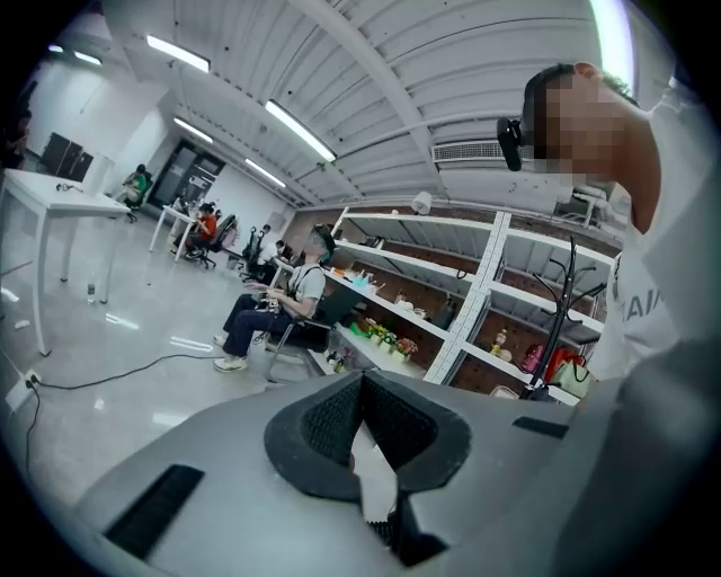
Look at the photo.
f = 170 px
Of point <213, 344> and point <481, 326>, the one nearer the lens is point <213, 344>.
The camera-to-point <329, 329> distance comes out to one hundred thirty-eight centimetres.
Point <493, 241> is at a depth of one hundred two centimetres.
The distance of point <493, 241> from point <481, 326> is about eighty-four centimetres.
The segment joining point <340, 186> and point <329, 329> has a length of three hundred thirty-nine centimetres.
